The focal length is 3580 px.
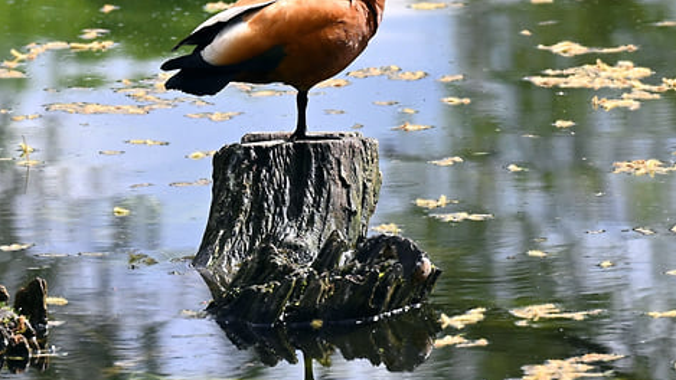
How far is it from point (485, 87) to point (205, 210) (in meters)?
3.38

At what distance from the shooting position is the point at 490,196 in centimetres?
1659

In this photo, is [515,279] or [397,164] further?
[397,164]

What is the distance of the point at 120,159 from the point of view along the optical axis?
17.8 m

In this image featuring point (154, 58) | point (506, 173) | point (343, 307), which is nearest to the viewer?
point (343, 307)

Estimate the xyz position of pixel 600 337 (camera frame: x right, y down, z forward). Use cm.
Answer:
(99, 56, 1355)

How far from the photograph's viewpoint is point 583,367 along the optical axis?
42.6 feet

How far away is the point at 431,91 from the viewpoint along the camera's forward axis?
19.4 m

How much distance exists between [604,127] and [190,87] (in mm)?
4541

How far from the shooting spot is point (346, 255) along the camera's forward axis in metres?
14.1

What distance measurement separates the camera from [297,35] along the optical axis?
1404cm

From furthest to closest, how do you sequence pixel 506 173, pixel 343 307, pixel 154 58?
pixel 154 58 > pixel 506 173 > pixel 343 307

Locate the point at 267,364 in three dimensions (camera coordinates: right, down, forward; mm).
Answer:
(-262, 650, 13266)

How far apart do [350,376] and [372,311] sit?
1062mm

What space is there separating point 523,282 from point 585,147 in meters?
3.20

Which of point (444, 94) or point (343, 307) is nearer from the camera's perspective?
point (343, 307)

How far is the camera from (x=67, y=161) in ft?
58.3

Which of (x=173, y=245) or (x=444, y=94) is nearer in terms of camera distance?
(x=173, y=245)

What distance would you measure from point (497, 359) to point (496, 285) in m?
1.47

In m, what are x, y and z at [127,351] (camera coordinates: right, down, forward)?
(-0.80, 0.61, 13.55)

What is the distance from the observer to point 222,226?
1499cm

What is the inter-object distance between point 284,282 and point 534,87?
19.0 ft

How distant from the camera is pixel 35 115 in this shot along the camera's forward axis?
62.2 feet
